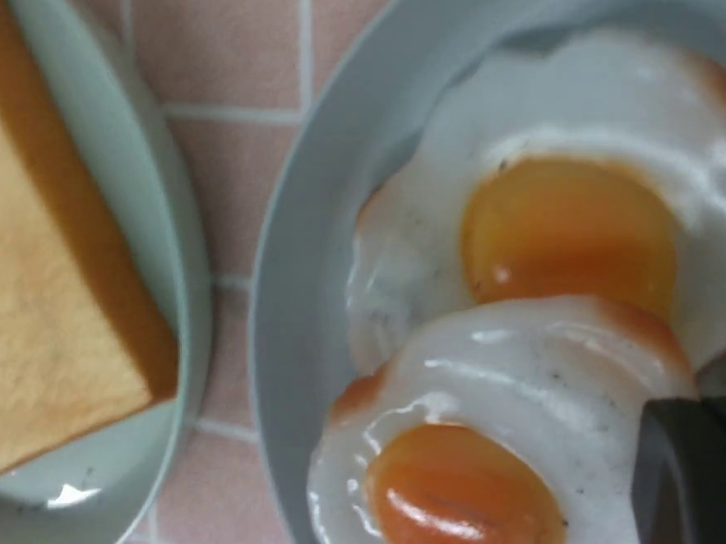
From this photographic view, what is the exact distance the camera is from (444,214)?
15.3 cm

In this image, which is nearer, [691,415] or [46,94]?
[691,415]

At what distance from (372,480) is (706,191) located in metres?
0.076

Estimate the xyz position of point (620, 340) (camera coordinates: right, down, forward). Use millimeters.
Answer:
(38, 10, 108)

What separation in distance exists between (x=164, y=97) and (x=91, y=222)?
0.037 metres

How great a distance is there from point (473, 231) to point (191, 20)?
0.087m

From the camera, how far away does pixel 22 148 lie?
18.8 centimetres

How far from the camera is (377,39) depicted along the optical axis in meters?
0.142

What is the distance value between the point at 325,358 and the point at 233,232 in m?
0.040

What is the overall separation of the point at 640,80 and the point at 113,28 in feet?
0.424

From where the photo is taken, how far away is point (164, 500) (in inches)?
8.38

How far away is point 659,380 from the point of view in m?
0.107

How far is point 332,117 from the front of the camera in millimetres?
151

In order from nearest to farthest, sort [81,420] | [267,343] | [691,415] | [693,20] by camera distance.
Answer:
[691,415]
[693,20]
[267,343]
[81,420]

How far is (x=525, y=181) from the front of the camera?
140 mm

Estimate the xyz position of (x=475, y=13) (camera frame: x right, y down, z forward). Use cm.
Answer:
(2.1, -4.9, 14.1)

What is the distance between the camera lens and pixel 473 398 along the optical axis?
11.3 centimetres

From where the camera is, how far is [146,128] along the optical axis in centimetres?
17.0

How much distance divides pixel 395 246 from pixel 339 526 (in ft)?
0.197

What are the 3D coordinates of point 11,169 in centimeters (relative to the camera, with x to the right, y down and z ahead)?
(-8.5, -2.5, 18.7)

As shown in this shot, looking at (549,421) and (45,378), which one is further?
(45,378)

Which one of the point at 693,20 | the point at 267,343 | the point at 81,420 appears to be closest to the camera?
the point at 693,20

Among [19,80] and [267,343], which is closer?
[267,343]
